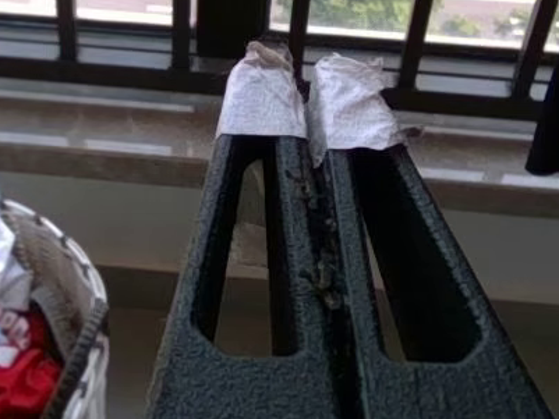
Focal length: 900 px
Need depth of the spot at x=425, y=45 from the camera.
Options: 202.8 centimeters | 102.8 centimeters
102.8 centimeters

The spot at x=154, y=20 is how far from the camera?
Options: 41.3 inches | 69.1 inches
41.3 inches

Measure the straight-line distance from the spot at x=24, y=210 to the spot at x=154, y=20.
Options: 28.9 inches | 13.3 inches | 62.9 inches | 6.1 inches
13.3 inches

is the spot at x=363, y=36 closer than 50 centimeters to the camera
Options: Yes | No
No

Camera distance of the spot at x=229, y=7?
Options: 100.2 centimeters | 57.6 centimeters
100.2 centimeters

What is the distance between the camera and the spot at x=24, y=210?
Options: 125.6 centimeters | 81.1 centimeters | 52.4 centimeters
81.1 centimeters

